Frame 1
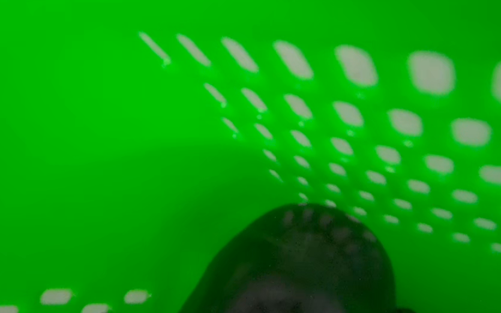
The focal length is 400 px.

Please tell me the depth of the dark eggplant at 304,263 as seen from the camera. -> About 86 millimetres.
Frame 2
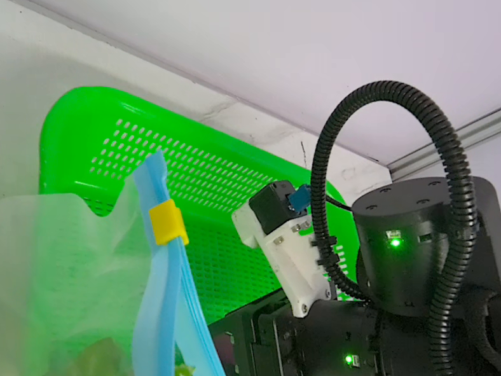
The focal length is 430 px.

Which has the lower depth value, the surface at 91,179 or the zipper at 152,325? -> The zipper at 152,325.
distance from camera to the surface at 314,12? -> About 551 millimetres.
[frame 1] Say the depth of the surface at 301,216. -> About 94 millimetres.
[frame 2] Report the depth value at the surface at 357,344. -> About 278 millimetres.
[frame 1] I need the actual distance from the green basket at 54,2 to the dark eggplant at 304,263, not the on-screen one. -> About 64 millimetres.
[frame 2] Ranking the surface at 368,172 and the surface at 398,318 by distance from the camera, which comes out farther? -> The surface at 368,172.
